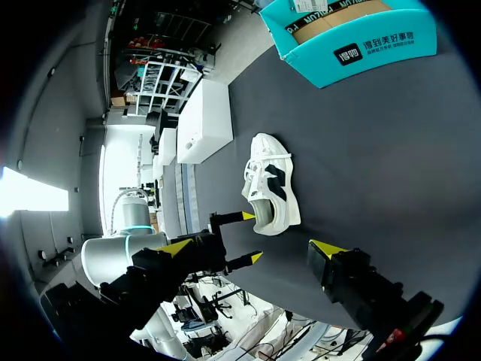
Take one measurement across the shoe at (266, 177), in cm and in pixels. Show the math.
Physical size ≈ 27.8 cm
Edges: (260, 133), (275, 235)
Apparent size = √((275 − 260)² + (235 − 133)²) = 103 px
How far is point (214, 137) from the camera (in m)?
0.577
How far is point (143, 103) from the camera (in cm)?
352.7
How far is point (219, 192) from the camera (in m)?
0.741
